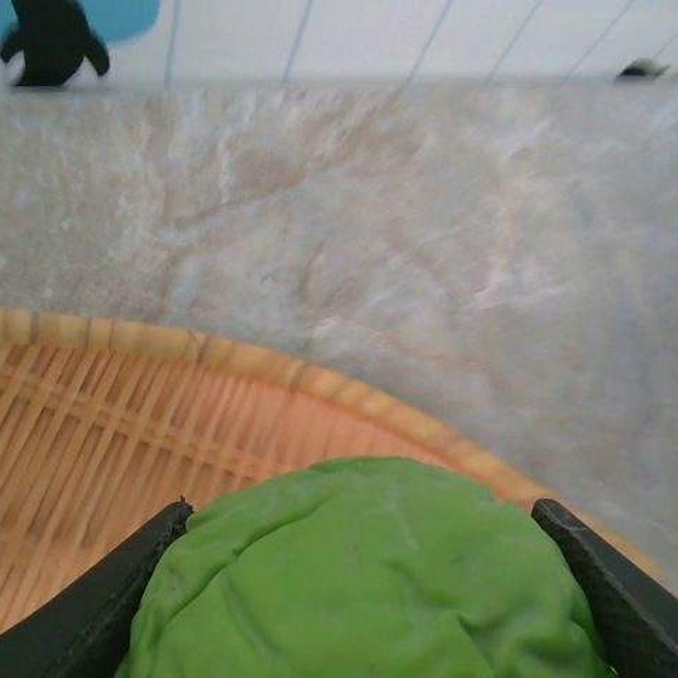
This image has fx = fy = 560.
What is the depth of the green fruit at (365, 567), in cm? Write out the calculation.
True span ≈ 5.2 cm
Edges: (156, 567), (567, 567)
Span in pixels = 567 − 156 = 411 px
Depth = focal length × true span ÷ span in pixels = 560 × 5.2 ÷ 411 = 7.1 cm
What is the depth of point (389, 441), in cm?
17.7
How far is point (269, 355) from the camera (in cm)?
17.5
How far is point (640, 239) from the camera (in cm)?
30.0
